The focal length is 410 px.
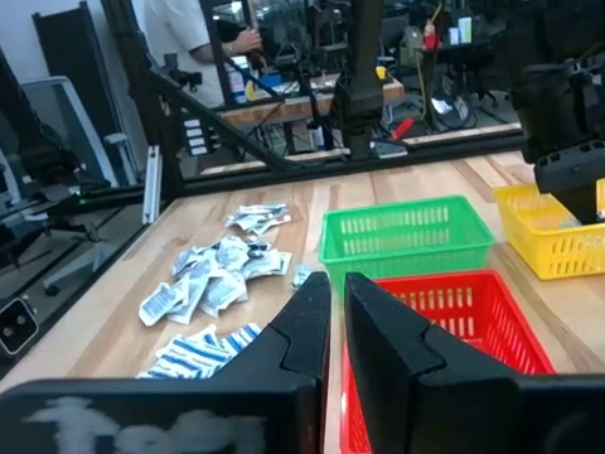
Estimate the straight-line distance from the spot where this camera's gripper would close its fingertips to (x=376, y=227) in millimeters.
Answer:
351

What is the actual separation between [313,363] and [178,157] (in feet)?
2.49

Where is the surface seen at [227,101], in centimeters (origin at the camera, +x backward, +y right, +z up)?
(-182.7, -33.4, 56.0)

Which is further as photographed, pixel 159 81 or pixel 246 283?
pixel 159 81

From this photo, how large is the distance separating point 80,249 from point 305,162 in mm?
2415

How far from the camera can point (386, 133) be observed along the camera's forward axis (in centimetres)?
81.4

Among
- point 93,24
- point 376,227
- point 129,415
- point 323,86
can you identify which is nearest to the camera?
point 129,415

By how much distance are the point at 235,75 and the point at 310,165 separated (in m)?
1.21

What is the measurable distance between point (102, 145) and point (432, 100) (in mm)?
2697

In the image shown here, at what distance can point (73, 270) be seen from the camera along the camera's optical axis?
2289mm

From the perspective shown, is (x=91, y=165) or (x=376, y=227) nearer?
(x=376, y=227)

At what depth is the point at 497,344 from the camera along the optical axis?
283 mm

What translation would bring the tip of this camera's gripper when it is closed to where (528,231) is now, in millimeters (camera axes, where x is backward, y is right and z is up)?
(-246, 187, 14)

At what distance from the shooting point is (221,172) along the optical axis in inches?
32.52

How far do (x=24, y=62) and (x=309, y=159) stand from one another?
3.69 meters

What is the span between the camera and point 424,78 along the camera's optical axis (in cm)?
348.5

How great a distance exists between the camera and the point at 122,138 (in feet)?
6.84

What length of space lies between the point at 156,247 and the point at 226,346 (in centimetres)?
28.0

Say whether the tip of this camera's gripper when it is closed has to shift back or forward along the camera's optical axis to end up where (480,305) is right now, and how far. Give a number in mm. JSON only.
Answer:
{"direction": "forward", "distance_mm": 195}

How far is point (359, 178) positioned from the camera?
711 mm

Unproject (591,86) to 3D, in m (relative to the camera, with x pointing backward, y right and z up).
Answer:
(-0.322, 0.232, 0.113)

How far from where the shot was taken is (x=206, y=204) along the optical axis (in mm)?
725

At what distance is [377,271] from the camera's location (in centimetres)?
35.5

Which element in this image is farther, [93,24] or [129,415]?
[93,24]

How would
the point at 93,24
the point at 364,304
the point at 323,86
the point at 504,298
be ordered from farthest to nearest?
the point at 93,24 > the point at 323,86 > the point at 504,298 > the point at 364,304

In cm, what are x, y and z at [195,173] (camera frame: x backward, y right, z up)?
(-85.9, -22.3, 11.2)

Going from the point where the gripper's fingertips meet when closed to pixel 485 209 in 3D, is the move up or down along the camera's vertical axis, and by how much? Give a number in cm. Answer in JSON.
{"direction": "up", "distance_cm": 4.0}
